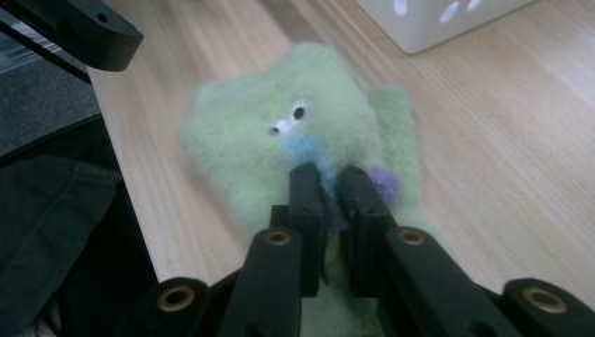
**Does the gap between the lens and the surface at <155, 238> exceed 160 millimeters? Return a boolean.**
false

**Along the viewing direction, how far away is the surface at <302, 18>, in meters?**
About 0.162 meters from the camera.

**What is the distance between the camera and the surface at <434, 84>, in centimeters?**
14.1 centimeters.

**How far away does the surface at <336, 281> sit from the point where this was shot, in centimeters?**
It's roughly 8.7 centimeters from the lens.

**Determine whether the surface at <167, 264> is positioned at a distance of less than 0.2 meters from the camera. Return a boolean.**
true

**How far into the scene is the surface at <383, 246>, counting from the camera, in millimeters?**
I'd estimate 67 millimeters.

